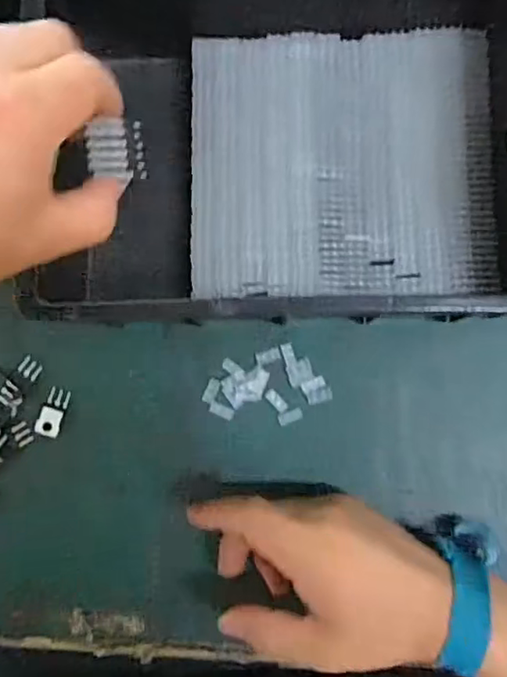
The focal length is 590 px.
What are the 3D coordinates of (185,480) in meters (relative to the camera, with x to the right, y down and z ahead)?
(-0.045, 0.092, 0.386)

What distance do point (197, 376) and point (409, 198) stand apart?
17.6cm

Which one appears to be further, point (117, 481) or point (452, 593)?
point (117, 481)

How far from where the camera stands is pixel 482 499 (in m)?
0.379

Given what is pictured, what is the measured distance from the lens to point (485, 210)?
1.178ft

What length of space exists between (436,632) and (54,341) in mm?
283

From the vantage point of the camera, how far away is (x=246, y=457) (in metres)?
0.382

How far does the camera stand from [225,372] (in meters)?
0.386

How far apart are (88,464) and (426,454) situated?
0.222 metres

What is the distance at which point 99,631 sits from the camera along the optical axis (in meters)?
0.377

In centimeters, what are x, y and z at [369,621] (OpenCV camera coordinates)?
(5.9, 14.3, 30.0)

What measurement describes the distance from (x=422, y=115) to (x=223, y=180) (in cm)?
13.2

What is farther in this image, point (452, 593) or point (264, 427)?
point (264, 427)

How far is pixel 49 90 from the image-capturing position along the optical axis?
22.4 cm

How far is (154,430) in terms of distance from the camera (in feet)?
1.281

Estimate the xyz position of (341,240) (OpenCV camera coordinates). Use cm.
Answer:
(5.5, -6.1, 36.9)

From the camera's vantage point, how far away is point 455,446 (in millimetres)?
385

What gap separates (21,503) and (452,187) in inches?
13.50

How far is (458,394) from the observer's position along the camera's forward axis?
0.388m

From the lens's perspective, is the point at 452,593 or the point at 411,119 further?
the point at 411,119

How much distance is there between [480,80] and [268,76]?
133 mm
